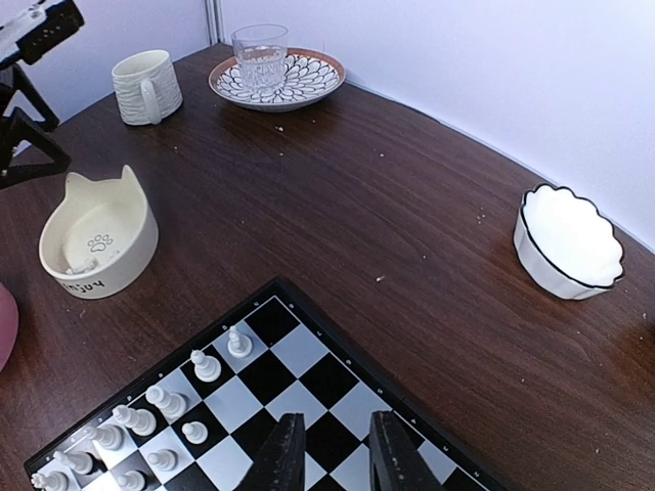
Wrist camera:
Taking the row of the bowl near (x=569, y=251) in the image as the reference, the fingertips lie below it.
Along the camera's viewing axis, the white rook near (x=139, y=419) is 19.1 cm out.
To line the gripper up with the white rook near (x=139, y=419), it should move 13.4 cm left and 10.1 cm down.
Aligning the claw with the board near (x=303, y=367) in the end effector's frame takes 2.3 cm left and 9.2 cm down.
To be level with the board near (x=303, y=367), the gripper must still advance 12.1 cm.
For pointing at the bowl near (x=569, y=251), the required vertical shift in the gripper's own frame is down.
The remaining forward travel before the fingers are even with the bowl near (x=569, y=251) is 23.9 cm.
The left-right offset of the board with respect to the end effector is 2.3 cm left.
